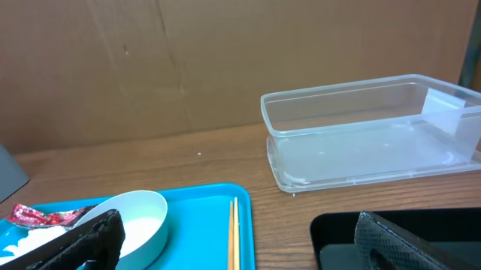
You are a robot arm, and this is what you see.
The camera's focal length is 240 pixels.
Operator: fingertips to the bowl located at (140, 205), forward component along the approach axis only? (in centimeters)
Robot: About 20.8 cm
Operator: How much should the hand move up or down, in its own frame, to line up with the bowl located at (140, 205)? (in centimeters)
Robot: 17.2 cm down
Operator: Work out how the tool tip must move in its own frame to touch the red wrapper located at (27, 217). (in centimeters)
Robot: 32.3 cm to the left, 19.8 cm down, 20.7 cm forward
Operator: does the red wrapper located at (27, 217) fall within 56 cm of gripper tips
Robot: Yep
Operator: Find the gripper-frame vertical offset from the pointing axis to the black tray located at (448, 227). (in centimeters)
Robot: 12.5 cm down
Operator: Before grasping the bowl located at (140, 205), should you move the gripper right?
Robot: Nope
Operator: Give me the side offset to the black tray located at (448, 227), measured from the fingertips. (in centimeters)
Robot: 22.1 cm to the right
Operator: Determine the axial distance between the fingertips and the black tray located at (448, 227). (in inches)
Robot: About 4.8 in
